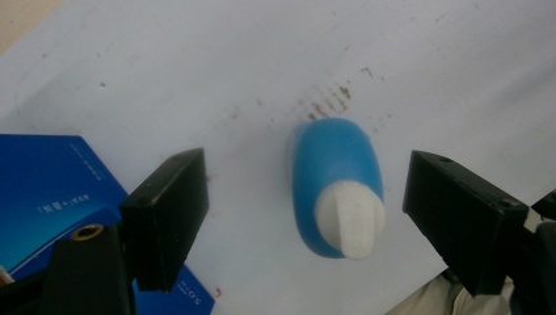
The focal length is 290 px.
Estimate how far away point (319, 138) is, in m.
0.170
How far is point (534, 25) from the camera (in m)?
0.307
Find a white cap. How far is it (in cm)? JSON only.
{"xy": [350, 206], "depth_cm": 13.0}
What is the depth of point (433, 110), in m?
0.315
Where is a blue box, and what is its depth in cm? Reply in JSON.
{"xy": [62, 193], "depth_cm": 23.8}
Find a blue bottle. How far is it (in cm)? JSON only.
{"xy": [336, 185], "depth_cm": 14.2}
